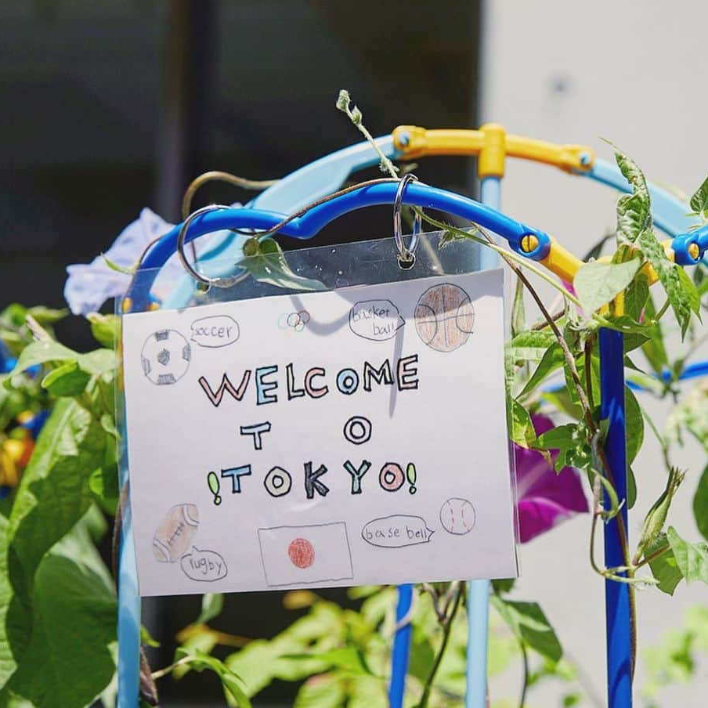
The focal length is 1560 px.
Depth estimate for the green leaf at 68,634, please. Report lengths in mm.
713

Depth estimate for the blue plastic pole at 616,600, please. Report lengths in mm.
573

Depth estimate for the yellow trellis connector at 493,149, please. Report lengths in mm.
740

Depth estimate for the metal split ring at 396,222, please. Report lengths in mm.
575

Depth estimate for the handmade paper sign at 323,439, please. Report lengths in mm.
597

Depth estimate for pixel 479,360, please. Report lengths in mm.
579

